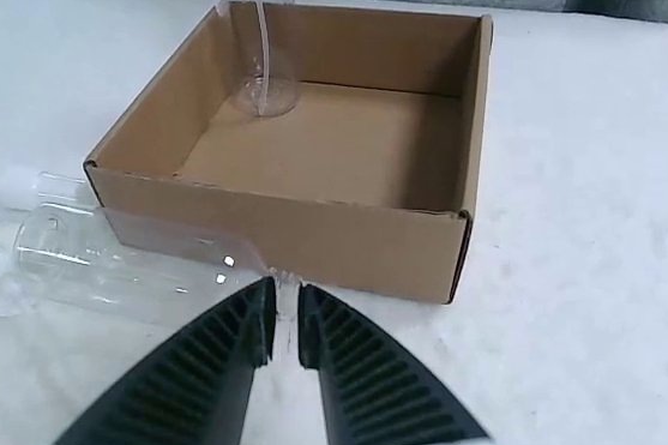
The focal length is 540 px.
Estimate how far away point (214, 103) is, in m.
0.361
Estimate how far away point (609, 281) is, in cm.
26.2
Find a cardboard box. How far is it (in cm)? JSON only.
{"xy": [275, 229], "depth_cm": 23.4}
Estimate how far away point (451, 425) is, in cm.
8.8
